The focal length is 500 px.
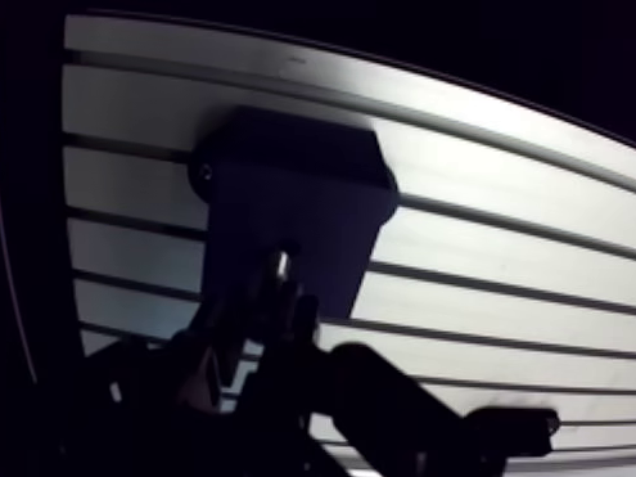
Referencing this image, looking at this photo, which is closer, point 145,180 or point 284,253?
point 284,253

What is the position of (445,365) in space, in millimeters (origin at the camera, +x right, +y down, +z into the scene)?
(98, 98, 364)

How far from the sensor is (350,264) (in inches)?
8.75

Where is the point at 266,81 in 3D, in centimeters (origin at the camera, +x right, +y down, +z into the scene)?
(-2.8, -8.3, 25.1)

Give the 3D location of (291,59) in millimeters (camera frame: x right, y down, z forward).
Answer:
(-15, -91, 240)

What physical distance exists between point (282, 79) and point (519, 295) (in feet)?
0.72

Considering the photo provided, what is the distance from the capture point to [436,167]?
27.3 centimetres

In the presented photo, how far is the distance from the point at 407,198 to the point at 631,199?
15.7 cm

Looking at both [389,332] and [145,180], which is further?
[389,332]

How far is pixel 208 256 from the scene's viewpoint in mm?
220

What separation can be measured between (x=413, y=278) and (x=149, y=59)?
0.687 ft

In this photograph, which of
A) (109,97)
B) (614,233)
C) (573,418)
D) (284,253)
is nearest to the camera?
(284,253)

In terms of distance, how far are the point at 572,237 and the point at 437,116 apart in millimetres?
134

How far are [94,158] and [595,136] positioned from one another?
30.0 cm

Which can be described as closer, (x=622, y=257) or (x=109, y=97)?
(x=109, y=97)

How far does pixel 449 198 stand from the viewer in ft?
0.93

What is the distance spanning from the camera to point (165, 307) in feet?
1.08

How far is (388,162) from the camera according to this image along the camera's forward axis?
272mm

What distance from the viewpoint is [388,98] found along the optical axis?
25.1cm

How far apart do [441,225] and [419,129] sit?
0.07 meters

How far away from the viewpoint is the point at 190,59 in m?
0.24

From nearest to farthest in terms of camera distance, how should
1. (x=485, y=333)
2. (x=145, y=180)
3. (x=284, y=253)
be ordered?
(x=284, y=253)
(x=145, y=180)
(x=485, y=333)

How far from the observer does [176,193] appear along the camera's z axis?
281 millimetres
